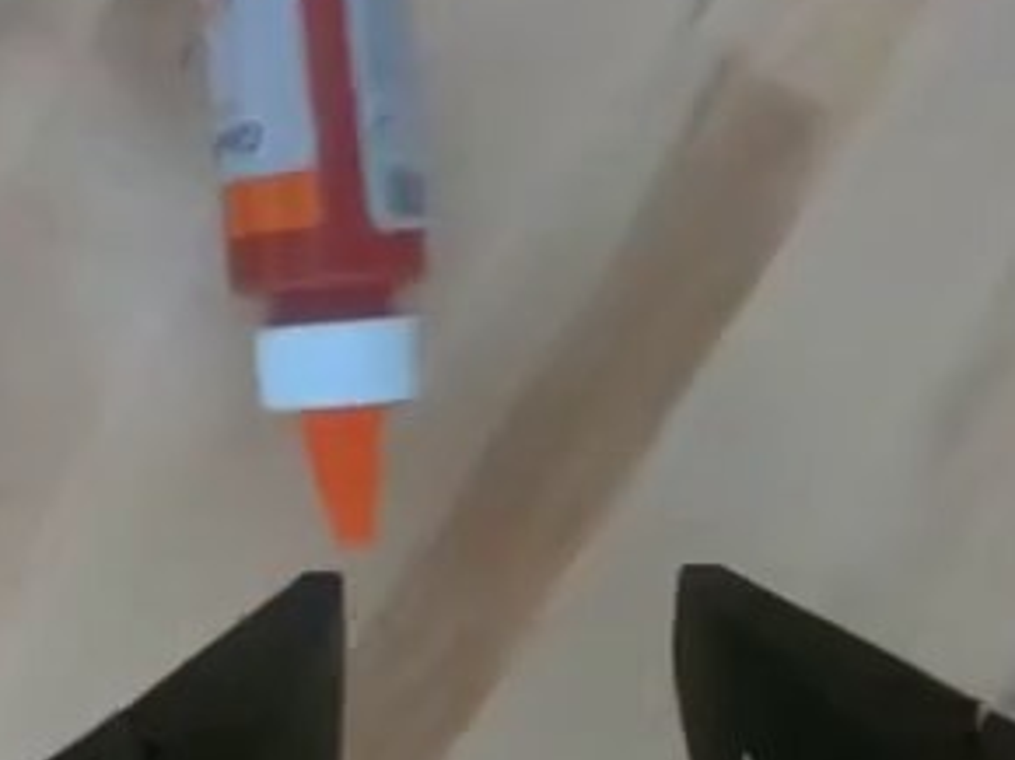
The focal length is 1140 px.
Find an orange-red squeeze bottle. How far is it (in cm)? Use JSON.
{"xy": [313, 99], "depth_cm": 17.9}
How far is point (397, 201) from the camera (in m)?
0.186
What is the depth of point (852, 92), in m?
0.226
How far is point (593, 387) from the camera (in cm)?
22.5
